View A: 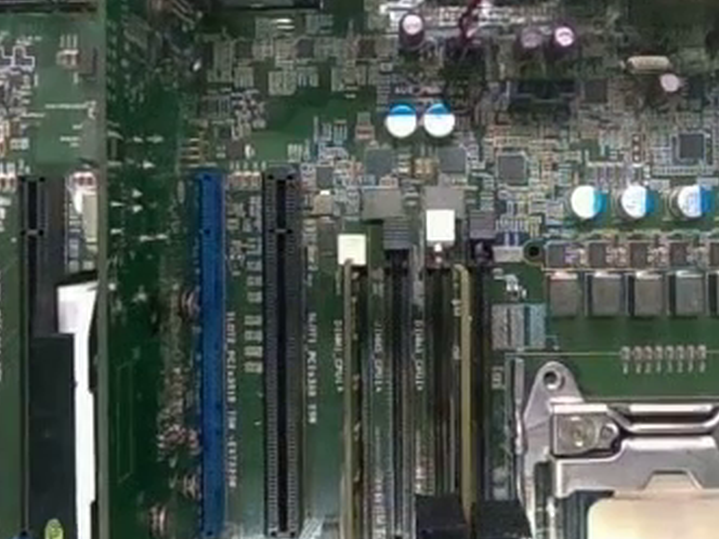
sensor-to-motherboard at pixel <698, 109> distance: 21.1 cm
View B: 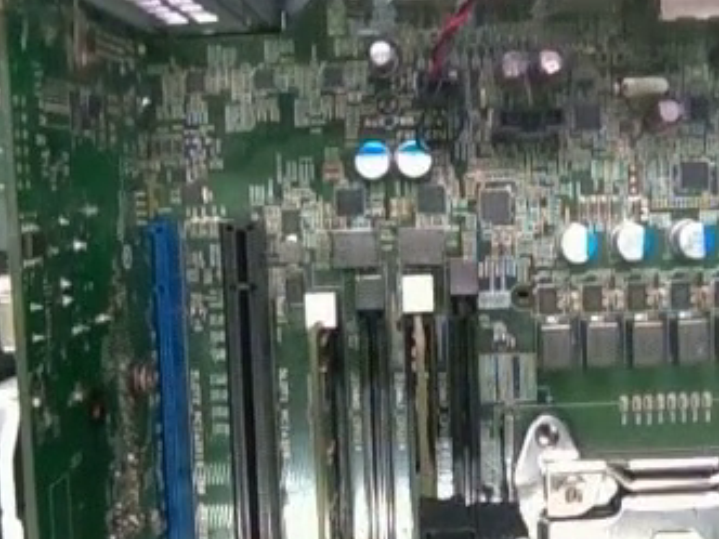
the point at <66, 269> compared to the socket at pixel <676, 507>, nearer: The point at <66, 269>
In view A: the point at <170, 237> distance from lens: 18.5 cm
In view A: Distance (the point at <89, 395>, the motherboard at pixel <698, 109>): 15.8 cm
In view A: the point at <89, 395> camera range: 15.4 cm
